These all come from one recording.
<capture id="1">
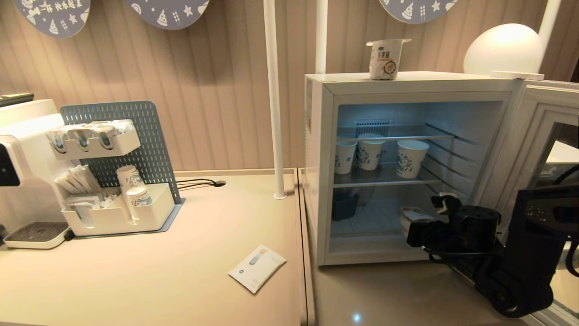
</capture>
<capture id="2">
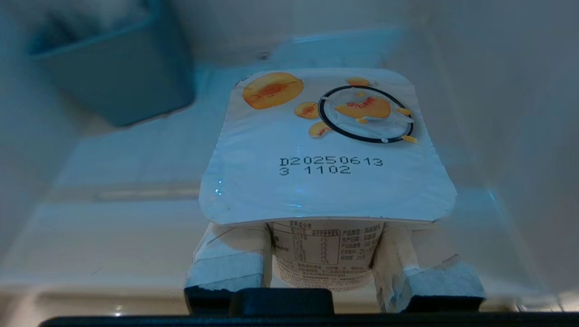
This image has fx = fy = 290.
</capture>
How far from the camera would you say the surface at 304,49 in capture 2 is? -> 26.2 cm
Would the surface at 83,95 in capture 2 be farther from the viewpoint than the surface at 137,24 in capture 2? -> yes
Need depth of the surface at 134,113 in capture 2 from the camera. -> 23.5 cm
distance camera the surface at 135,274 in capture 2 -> 17.4 cm
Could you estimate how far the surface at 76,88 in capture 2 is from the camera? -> 20.6 cm
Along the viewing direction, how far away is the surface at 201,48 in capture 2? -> 27.4 cm
